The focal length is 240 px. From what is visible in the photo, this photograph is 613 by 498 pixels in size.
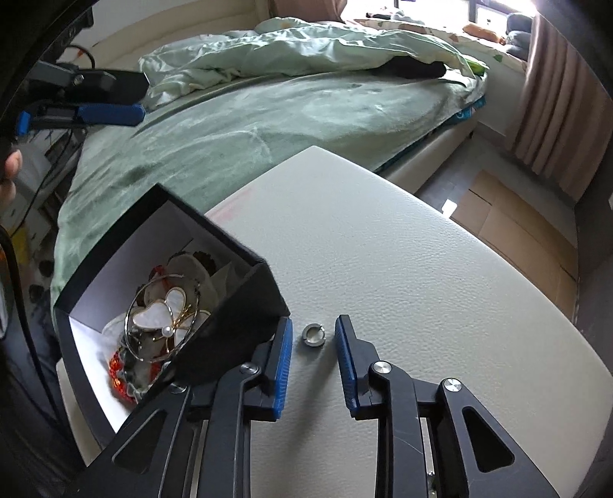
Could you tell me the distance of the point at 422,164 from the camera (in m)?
0.540

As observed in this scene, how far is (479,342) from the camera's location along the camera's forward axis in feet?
0.352

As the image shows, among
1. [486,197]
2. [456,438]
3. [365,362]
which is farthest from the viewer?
[486,197]

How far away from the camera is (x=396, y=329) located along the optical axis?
120 mm

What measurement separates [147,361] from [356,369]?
0.323 feet

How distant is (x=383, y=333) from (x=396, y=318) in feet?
0.039

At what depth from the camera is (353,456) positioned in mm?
86

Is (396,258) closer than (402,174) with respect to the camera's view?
Yes

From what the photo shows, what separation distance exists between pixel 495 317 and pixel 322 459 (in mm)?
130

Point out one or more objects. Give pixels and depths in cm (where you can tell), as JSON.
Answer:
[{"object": "small silver ring", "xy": [314, 336]}, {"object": "white table", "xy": [402, 268], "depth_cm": 13.9}, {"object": "butterfly brooch", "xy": [161, 312], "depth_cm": 8.9}, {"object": "black box", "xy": [233, 302], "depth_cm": 7.7}]

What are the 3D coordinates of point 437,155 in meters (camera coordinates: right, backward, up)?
(0.401, -0.607, 0.342)

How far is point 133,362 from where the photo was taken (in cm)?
8.9

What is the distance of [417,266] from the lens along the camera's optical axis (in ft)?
0.454

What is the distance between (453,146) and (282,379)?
3.232 ft

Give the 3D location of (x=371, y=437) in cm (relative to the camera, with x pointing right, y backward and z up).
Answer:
(3.1, -9.1, -8.6)

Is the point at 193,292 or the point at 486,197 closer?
the point at 193,292

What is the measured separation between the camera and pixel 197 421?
0.203 ft

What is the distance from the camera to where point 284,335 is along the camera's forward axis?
98 mm
